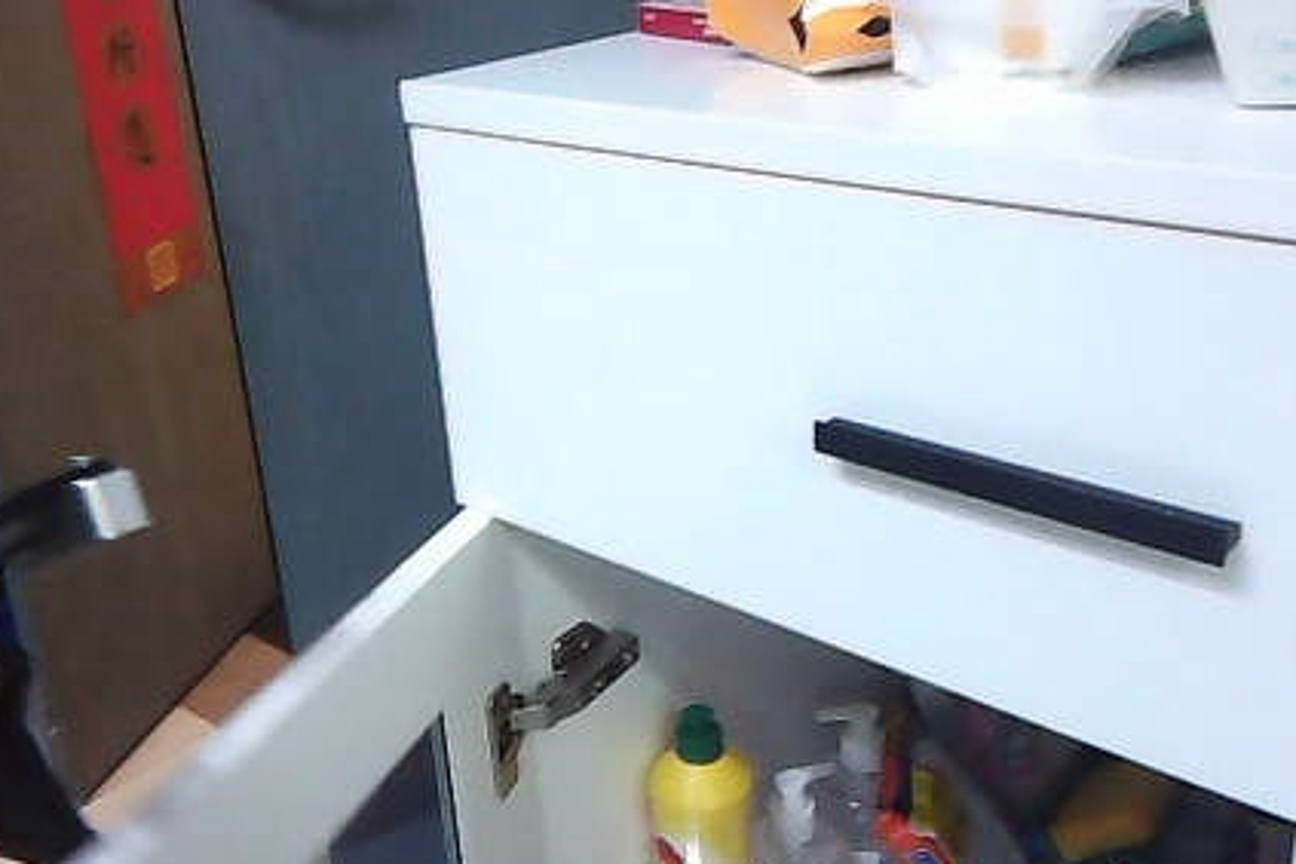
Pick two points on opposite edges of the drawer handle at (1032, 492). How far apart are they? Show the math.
Actual size ~ 14.5 cm
Endpoints: (816, 435), (1234, 546)
Size in pixels = sqrt((1234 - 816)**2 + (546 - 435)**2) = 432 px
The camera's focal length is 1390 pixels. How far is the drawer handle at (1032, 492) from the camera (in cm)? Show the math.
Depth = focal length * actual size / size in pixels = 1390 * 14.5 / 432 = 46.7 cm
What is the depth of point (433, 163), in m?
0.614
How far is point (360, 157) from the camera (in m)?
1.271
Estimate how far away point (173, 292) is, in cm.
207.1
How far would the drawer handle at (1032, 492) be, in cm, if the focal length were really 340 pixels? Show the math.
Depth = focal length * actual size / size in pixels = 340 * 14.5 / 432 = 11.4 cm
